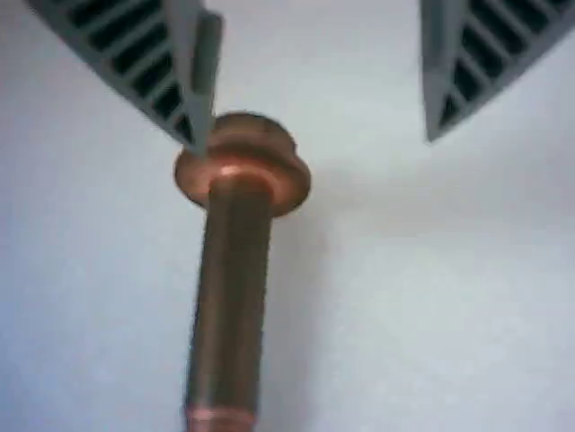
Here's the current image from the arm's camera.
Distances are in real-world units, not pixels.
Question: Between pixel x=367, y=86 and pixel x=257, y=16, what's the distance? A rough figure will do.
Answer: 2 inches

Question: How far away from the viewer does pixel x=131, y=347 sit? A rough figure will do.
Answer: 7 inches

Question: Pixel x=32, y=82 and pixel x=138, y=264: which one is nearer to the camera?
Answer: pixel x=32, y=82

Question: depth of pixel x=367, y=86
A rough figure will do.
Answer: 6 inches

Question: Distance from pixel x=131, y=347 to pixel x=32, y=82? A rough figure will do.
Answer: 5 inches

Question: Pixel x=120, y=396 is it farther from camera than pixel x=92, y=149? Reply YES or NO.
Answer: YES

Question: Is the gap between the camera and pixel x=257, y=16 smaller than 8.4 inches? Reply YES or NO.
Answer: YES

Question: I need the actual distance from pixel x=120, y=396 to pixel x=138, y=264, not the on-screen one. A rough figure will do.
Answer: 3 inches

